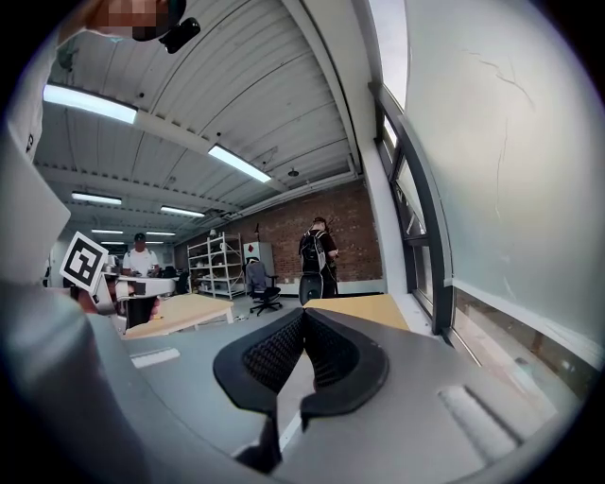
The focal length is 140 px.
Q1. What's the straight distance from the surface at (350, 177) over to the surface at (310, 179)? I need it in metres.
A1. roughly 1.08 m

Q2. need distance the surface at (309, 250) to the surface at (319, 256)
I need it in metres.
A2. roughly 0.15 m

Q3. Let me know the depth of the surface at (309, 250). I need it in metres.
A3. roughly 1.74 m

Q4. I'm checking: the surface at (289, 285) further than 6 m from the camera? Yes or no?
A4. no

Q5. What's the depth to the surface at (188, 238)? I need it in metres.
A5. roughly 5.46 m

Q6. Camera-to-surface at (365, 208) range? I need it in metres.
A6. roughly 2.87 m

